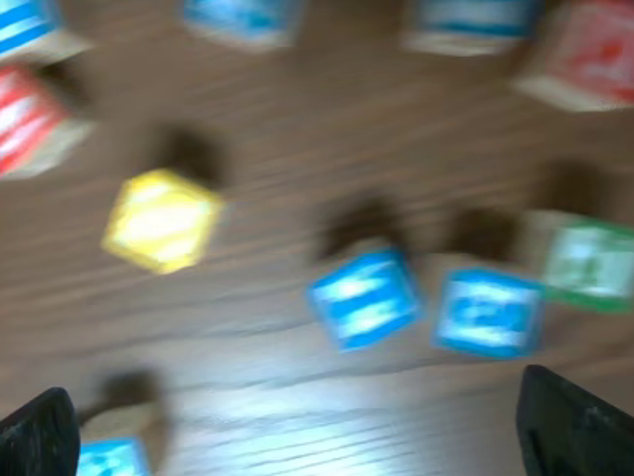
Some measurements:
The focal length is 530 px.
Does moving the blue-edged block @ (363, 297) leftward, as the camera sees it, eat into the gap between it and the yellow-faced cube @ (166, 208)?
yes
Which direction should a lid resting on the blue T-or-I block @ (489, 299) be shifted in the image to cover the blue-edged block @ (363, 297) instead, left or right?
left
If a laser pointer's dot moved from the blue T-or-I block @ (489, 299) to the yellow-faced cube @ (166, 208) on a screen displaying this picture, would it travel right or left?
left
